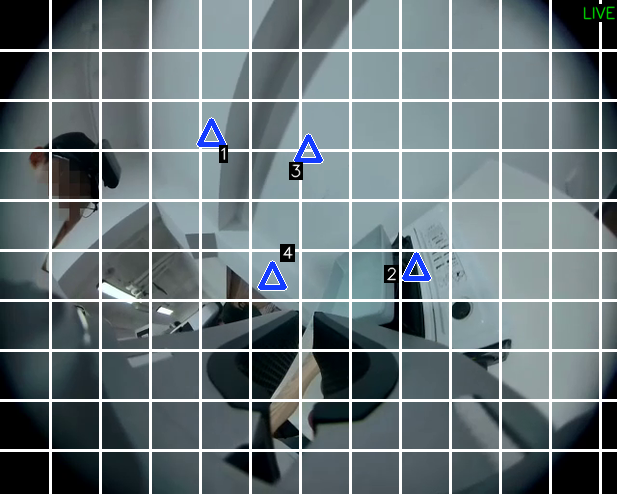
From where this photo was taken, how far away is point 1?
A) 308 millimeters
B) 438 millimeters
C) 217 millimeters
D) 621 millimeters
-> B) 438 millimeters
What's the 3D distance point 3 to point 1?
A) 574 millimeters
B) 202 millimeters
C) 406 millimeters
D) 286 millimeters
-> C) 406 millimeters
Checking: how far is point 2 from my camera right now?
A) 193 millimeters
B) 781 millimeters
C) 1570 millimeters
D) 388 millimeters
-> A) 193 millimeters
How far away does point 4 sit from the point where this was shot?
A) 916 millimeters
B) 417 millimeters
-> A) 916 millimeters
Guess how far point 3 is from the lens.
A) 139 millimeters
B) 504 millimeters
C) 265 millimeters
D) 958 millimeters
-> B) 504 millimeters
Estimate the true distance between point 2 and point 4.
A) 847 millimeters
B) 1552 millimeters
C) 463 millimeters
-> A) 847 millimeters
